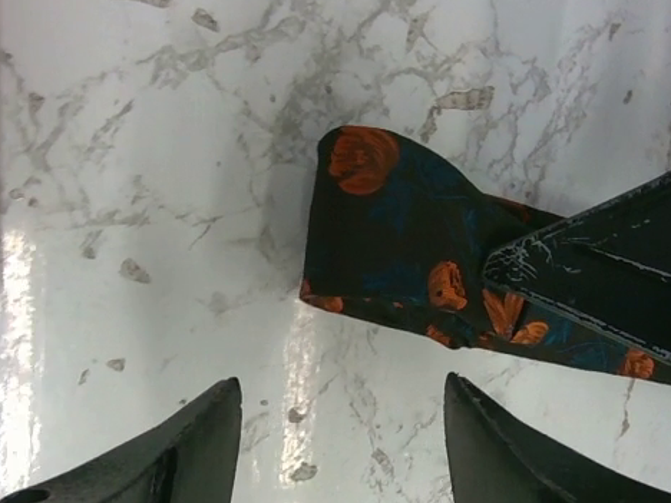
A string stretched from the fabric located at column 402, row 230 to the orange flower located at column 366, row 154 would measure 2.7 cm.
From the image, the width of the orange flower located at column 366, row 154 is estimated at 2.0 cm.
